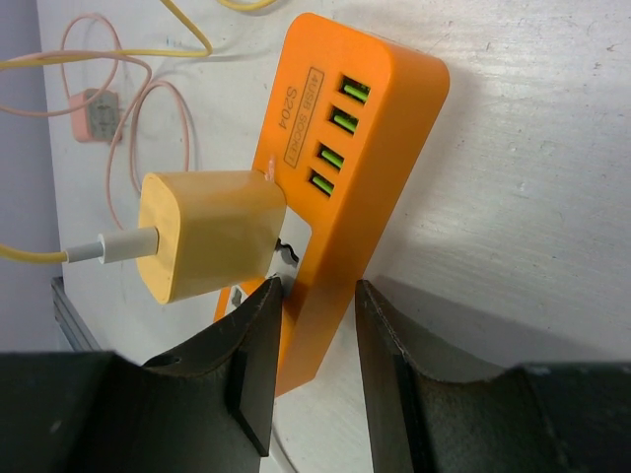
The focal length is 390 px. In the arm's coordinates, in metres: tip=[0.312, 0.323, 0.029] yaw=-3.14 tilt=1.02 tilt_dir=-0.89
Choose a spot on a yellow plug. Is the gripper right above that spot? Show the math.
Yellow plug: pixel (218, 221)
Going straight down, the gripper lands at: (319, 289)
Error right in the picture ≈ -0.007 m
Error up in the picture ≈ 0.029 m
Picture right, in the arm's axes = (cos(yaw), sin(yaw)) = (cos(-3.14), sin(-3.14)) = (-1.000, -0.002)
Picture up, in the arm's axes = (-sin(yaw), cos(yaw)) = (0.002, -1.000)
Move = error right · picture right + error up · picture up = -0.007 · (-1.000, -0.002) + 0.029 · (0.002, -1.000) = (0.007, -0.029) m
Goal = tip + move = (0.312, 0.323) + (0.007, -0.029) = (0.319, 0.294) m
Length of the move = √(0.007² + (-0.029)²) = 0.030 m
Lined up (within 0.02 m)? 0.030 ≥ 0.02, so no
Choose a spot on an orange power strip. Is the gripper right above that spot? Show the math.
Orange power strip: pixel (356, 101)
Going straight down, the gripper lands at: (319, 289)
Error right in the picture ≈ 0.026 m
Error up in the picture ≈ 0.065 m
Picture right, in the arm's axes = (cos(yaw), sin(yaw)) = (cos(-3.14), sin(-3.14)) = (-1.000, -0.002)
Picture up, in the arm's axes = (-sin(yaw), cos(yaw)) = (0.002, -1.000)
Move = error right · picture right + error up · picture up = 0.026 · (-1.000, -0.002) + 0.065 · (0.002, -1.000) = (-0.026, -0.065) m
Goal = tip + move = (0.312, 0.323) + (-0.026, -0.065) = (0.286, 0.258) m
Length of the move = √((-0.026)² + (-0.065)²) = 0.070 m
Lined up (within 0.02 m)? 0.070 ≥ 0.02, so no
